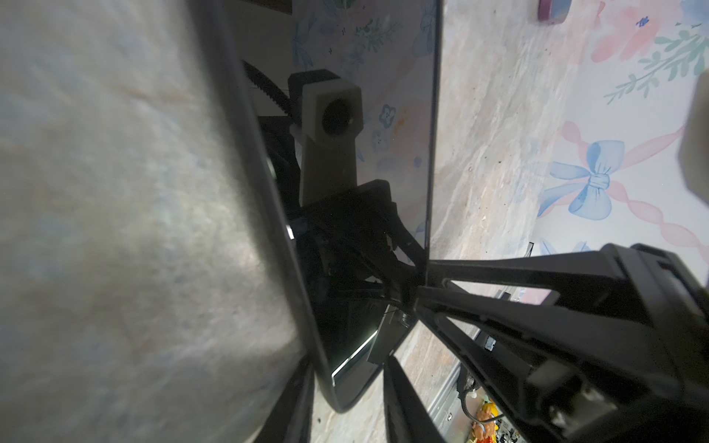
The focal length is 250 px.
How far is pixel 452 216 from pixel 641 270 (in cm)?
8.6

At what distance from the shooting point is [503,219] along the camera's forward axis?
0.936 feet

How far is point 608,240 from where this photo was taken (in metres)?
0.49

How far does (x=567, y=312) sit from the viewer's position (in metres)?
0.09

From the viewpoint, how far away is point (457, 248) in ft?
0.63

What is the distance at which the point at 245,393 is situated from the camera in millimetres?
78

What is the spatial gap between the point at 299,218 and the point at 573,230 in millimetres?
675

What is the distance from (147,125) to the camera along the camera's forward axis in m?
0.04

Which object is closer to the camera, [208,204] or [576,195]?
[208,204]

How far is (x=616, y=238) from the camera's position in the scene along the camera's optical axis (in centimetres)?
48.5

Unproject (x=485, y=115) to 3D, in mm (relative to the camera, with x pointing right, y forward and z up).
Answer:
(90, 162, 68)

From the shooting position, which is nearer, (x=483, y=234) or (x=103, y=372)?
(x=103, y=372)

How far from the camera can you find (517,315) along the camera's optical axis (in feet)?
0.31

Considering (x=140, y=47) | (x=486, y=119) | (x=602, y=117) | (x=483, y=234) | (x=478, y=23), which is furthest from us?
(x=602, y=117)

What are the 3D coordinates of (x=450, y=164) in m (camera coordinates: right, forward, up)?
(0.059, 0.143, 0.034)

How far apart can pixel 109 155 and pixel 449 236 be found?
0.17 m

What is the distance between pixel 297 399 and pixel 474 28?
0.17m

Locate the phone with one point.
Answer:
(345, 230)
